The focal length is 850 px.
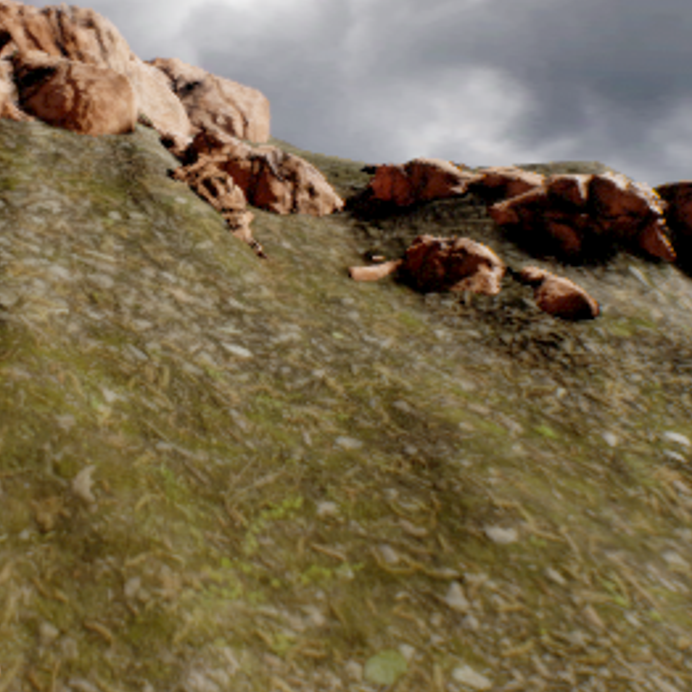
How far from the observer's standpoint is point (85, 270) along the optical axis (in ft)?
141

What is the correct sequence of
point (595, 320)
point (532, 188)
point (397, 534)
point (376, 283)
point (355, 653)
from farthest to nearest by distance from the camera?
point (532, 188)
point (376, 283)
point (595, 320)
point (397, 534)
point (355, 653)

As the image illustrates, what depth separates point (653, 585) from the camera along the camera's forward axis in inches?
1339

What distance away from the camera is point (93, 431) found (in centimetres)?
3203

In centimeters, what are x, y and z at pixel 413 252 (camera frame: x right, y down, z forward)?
(428, -664, 5886)

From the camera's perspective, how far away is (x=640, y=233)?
6107 cm

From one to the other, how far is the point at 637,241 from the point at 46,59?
45.9m

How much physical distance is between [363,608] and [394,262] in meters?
32.4

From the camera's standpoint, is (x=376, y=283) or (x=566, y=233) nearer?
(x=376, y=283)

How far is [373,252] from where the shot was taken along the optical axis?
6115 centimetres

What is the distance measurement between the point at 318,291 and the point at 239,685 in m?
30.0

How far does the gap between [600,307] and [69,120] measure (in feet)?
126

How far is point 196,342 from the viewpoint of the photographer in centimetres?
4181

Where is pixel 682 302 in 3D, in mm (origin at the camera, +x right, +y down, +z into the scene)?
(20342, -3437, 58387)

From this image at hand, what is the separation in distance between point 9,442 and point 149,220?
23599mm

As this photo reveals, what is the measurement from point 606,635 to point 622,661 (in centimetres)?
99

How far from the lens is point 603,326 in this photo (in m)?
52.3

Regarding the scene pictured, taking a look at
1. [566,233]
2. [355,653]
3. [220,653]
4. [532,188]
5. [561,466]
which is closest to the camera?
[220,653]

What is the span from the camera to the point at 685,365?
50660mm

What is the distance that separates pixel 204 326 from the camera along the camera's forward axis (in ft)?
143

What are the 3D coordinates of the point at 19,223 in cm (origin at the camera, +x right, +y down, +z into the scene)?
(-1820, -672, 4470)

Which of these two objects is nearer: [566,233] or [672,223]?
[566,233]
